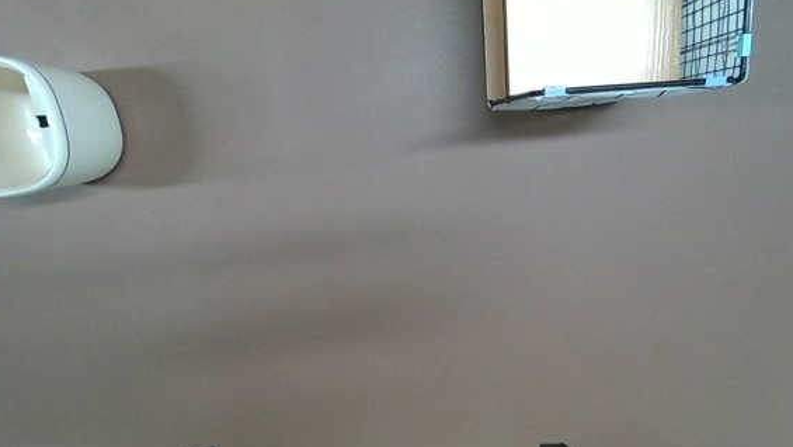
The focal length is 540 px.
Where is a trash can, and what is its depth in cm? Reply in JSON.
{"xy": [42, 130], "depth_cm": 50.9}
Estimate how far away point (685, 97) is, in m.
0.644
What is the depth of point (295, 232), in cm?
67.9
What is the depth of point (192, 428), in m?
0.742
